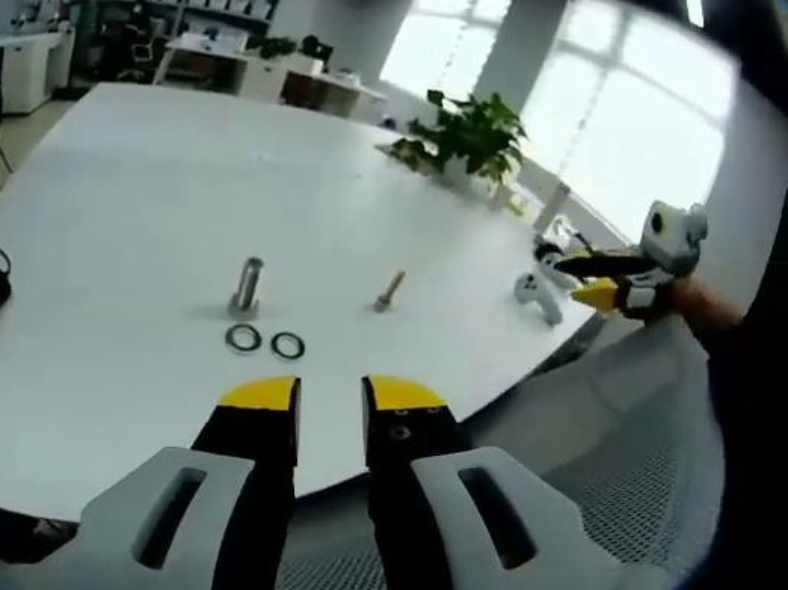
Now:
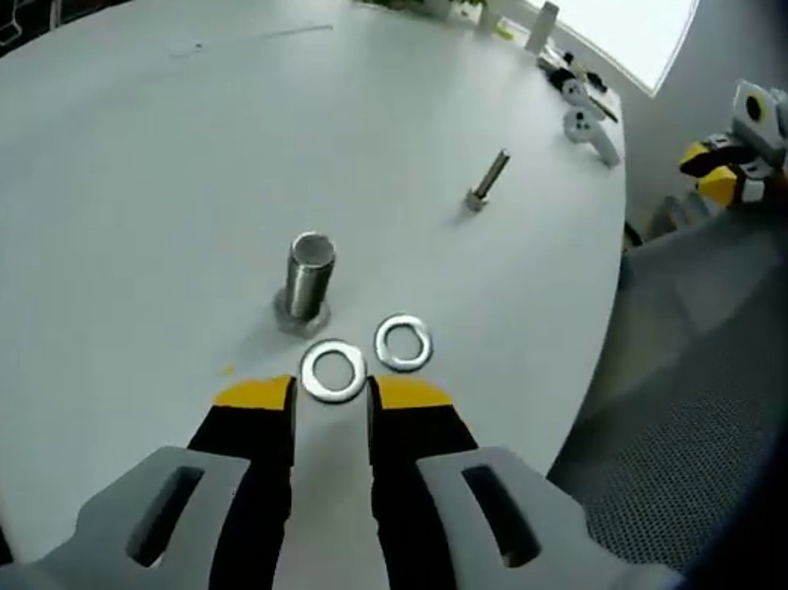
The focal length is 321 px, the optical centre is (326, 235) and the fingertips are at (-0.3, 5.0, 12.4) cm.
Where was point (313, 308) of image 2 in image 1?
[247, 302]
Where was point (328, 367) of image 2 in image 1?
[243, 336]
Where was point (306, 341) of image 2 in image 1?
[237, 321]
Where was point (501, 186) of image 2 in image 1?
[416, 305]
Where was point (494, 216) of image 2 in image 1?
[397, 319]
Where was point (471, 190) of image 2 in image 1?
[379, 296]
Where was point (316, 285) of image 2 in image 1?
[250, 285]
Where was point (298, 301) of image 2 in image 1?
[242, 296]
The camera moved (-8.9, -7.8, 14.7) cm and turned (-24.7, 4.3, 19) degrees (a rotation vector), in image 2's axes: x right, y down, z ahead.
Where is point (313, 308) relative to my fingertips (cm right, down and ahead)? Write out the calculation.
In image 1: (247, 302)
Lens distortion: small
With the camera's turn undone = (247, 302) rotated by (24.7, -4.3, -19) degrees = (226, 191)
Parallax in y = 191 - 308 = -117 px
Pixels from centre = 191 - 235 = -44 px
Depth = (focal length * move down - pixels from centre * move ahead) / parallax = (321 * (-7.8) - (-44) * 14.7) / (-117) = (-2503.8 - (-646.8)) / (-117) = -1857 / (-117) = 15.9 cm
Right of the camera = (x - centre x) * depth / focal length = (313 - 326) * 15.9 / 321 = -0.6 cm
Down from the camera = (y - centre y) * depth / focal length = (308 - 235) * 15.9 / 321 = 3.6 cm
Offset = (right, down, depth) - fingertips = (-0.6, 3.6, 15.9) - (-0.3, 5.0, 12.4) = (-0.3, -1.4, 3.5) cm
Would the fingertips close on that exact spot? no
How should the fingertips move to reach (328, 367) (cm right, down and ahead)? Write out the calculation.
In image 1: (243, 336)
Lens distortion: small
With the camera's turn undone = (243, 336) rotated by (24.7, -4.3, -19) degrees = (236, 222)
Parallax in y = 222 - 367 = -145 px
Pixels from centre = 222 - 235 = -13 px
Depth = (focal length * move down - pixels from centre * move ahead) / parallax = (321 * (-7.8) - (-13) * 14.7) / (-145) = (-2503.8 - (-191.1)) / (-145) = -2312.7 / (-145) = 15.9 cm
Right of the camera: about 0.1 cm
Down from the camera: about 7.0 cm
Offset = (right, down, depth) - fingertips = (0.1, 7.0, 15.9) - (-0.3, 5.0, 12.4) = (0.4, 2.0, 3.5) cm
Would the fingertips close on that exact spot? no
